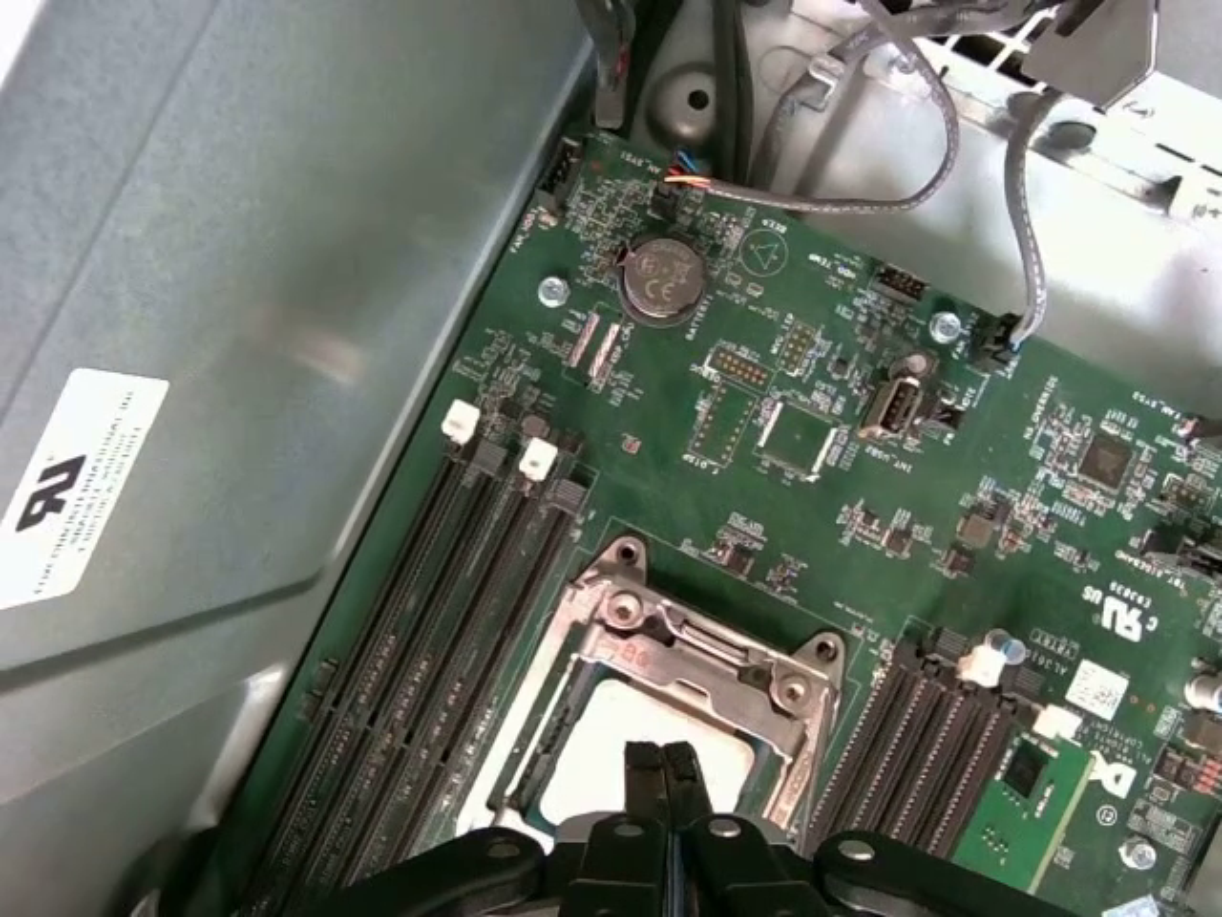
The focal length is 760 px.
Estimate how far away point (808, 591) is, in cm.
19.2
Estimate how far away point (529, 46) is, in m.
0.158
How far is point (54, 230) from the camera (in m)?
0.069
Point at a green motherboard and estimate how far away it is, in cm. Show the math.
Pixel: (821, 449)
Edge pixels: (372, 523), (1199, 526)
Apparent span = √((1199 − 372)² + (526 − 523)²) = 827 px
Physical span ≈ 21.1 cm
Depth = focal length × physical span / apparent span = 760 × 21.1 / 827 = 19.4 cm
